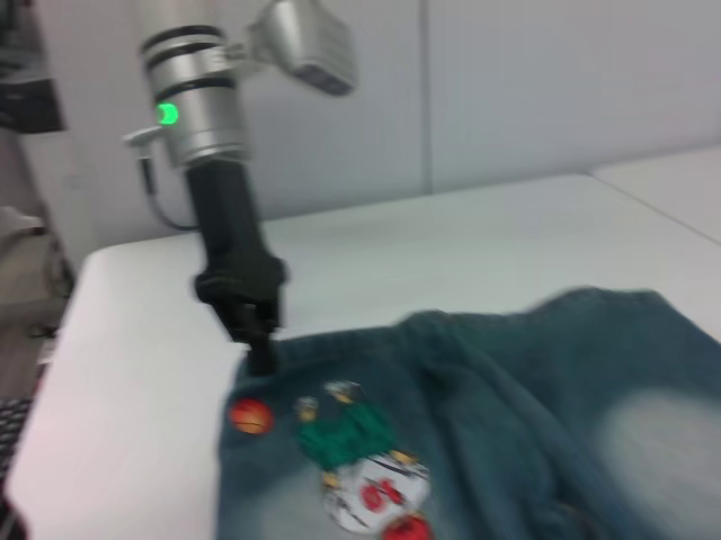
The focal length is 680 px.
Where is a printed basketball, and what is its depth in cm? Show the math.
Pixel: (250, 417)
Opposite edges: (229, 416), (273, 416)
Apparent size = 273 - 229 = 44 px
Actual size ≈ 2.7 cm
Distance from the camera = focal length · actual size / apparent size = 680 · 2.7 / 44 = 41.7 cm
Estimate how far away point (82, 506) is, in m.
0.387
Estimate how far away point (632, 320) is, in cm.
48.7
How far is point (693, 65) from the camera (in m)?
0.798
